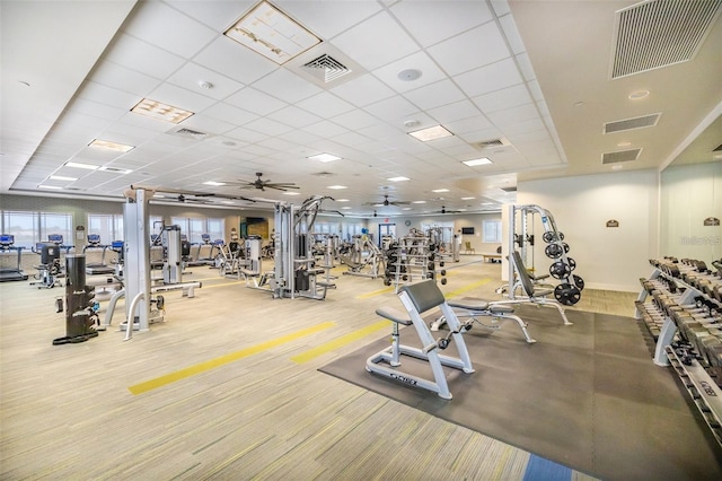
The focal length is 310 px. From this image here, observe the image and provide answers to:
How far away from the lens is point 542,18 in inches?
85.6

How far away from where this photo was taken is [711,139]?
4309 mm

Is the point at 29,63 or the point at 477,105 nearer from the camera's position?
the point at 29,63

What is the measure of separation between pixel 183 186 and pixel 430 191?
26.8 ft

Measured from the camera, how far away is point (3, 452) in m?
1.82

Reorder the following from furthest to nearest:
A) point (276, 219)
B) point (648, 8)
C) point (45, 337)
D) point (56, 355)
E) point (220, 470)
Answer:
point (276, 219)
point (45, 337)
point (56, 355)
point (648, 8)
point (220, 470)

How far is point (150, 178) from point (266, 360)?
7690 mm

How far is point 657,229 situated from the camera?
6605mm

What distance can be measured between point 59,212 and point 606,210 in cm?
1763

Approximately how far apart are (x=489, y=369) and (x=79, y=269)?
494cm

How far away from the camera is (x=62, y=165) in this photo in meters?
6.69

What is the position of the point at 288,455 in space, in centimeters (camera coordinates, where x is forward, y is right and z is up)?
(181, -43, -127)

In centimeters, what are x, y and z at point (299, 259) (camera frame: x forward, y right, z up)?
(636, -127, -39)

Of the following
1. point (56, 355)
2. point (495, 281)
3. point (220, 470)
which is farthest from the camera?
point (495, 281)

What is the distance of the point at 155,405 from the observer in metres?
2.34

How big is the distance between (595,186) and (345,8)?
7.64 m

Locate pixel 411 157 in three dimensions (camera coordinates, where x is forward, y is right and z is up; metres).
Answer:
(6.23, 1.02, 1.68)

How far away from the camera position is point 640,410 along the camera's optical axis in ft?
7.47

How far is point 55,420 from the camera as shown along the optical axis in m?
2.14

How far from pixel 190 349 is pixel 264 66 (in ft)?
10.3

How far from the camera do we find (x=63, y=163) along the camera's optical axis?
6492 millimetres

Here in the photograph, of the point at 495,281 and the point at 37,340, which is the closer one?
the point at 37,340

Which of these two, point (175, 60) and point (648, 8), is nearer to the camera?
point (648, 8)
